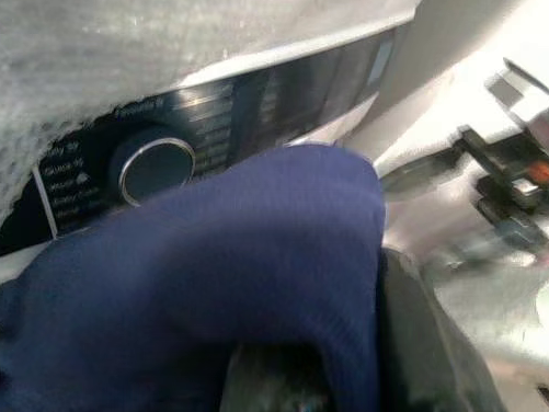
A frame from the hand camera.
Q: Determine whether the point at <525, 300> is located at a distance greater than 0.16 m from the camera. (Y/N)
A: Y
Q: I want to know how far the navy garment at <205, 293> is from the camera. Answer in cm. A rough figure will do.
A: The camera is 6 cm from the navy garment at <205, 293>.
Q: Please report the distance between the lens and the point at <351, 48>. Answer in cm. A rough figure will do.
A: Its depth is about 39 cm.
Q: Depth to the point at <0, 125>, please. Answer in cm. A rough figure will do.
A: About 17 cm.
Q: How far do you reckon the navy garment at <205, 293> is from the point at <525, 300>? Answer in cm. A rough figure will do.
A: Close to 30 cm.
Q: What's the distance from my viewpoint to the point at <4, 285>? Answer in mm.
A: The camera is 118 mm from the point at <4, 285>.
